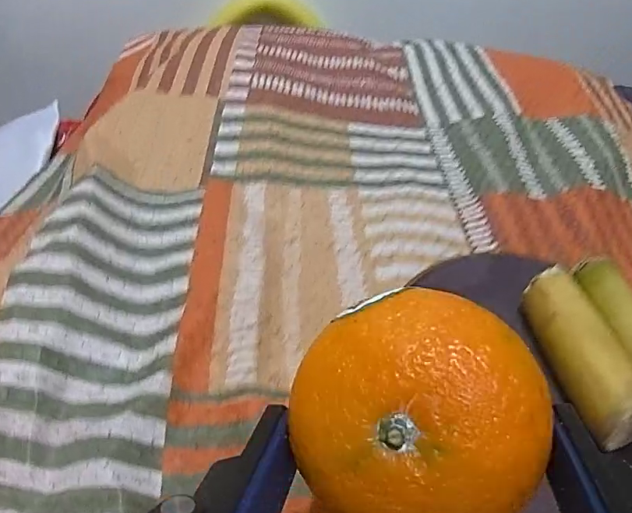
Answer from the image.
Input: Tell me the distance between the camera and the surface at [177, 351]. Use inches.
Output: 9.4 in
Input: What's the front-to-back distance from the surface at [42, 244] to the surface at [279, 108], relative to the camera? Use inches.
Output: 6.5 in
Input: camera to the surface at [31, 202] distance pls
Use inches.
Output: 14.3 in
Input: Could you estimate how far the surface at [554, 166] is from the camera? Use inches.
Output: 15.8 in
